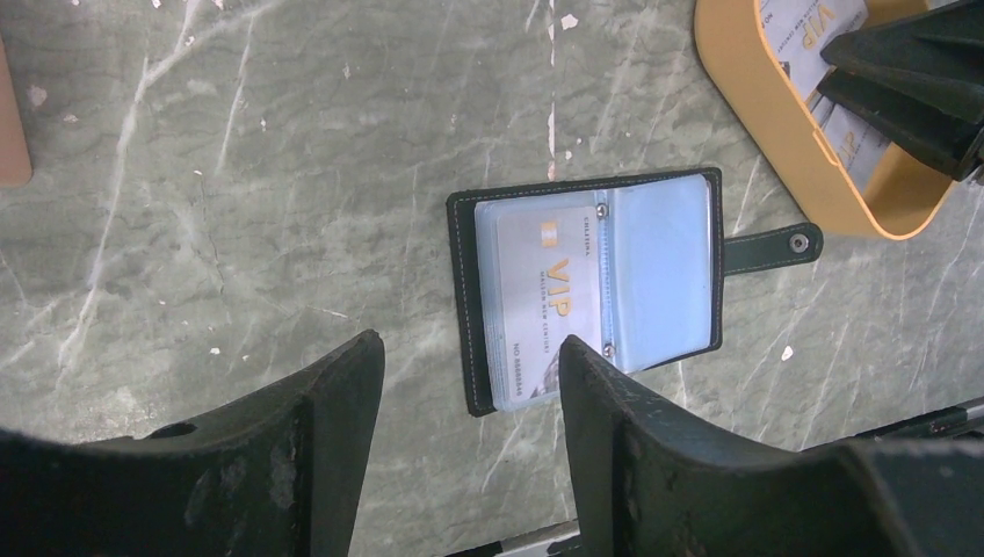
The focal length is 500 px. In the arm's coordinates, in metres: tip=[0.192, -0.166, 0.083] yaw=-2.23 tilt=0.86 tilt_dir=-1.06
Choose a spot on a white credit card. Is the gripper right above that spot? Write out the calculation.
White credit card: pixel (548, 238)
Going straight down, the gripper lands at: (404, 301)
Gap right in the image ~ 0.063 m
Gap up in the image ~ 0.027 m
Image right, in the arm's axes = (cos(yaw), sin(yaw)) = (cos(-2.23), sin(-2.23)) = (-0.612, -0.790)
Image up, in the arm's axes = (-sin(yaw), cos(yaw)) = (0.790, -0.612)
Move = gap right * image right + gap up * image up = 0.063 * (-0.612, -0.790) + 0.027 * (0.790, -0.612) = (-0.017, -0.066) m
Target = tip + move = (0.192, -0.166) + (-0.017, -0.066) = (0.175, -0.232) m
Length of the move = sqrt((-0.017)**2 + (-0.066)**2) = 0.068 m
Lined up (within 0.02 m)? 0.068 >= 0.02, so no
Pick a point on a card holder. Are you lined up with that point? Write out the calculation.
Card holder: pixel (637, 272)
Going straight down, the gripper lands at: (404, 301)
Gap right in the image ~ 0.116 m
Gap up in the image ~ 0.010 m
Image right, in the arm's axes = (cos(yaw), sin(yaw)) = (cos(-2.23), sin(-2.23)) = (-0.612, -0.790)
Image up, in the arm's axes = (-sin(yaw), cos(yaw)) = (0.790, -0.612)
Move = gap right * image right + gap up * image up = 0.116 * (-0.612, -0.790) + 0.010 * (0.790, -0.612) = (-0.063, -0.098) m
Target = tip + move = (0.192, -0.166) + (-0.063, -0.098) = (0.129, -0.264) m
Length of the move = sqrt((-0.063)**2 + (-0.098)**2) = 0.117 m
Lined up (within 0.02 m)? 0.117 >= 0.02, so no
